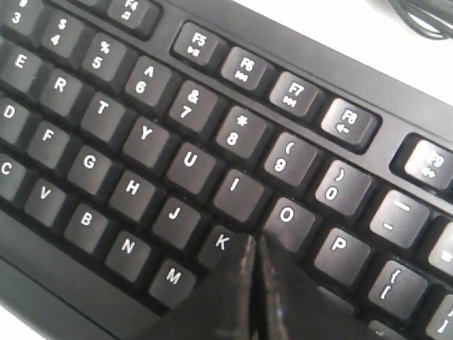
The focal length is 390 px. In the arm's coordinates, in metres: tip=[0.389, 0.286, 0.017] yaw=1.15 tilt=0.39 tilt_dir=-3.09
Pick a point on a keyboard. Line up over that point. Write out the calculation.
Keyboard: pixel (168, 128)
Where the gripper would land: (260, 274)
Error right in the picture: about -0.036 m
Error up in the picture: about 0.049 m
Picture right, in the arm's axes = (cos(yaw), sin(yaw)) = (cos(1.15), sin(1.15)) = (0.408, 0.913)
Picture up, in the arm's axes = (-sin(yaw), cos(yaw)) = (-0.913, 0.408)
Move = error right * picture right + error up * picture up = -0.036 * (0.408, 0.913) + 0.049 * (-0.913, 0.408) = (-0.059, -0.013) m
New position = tip + move = (0.389, 0.286) + (-0.059, -0.013) = (0.330, 0.273) m
Length of the move = sqrt((-0.059)^2 + (-0.013)^2) = 0.060 m
Already lined up (within 0.02 m)? 0.060 >= 0.02, so no
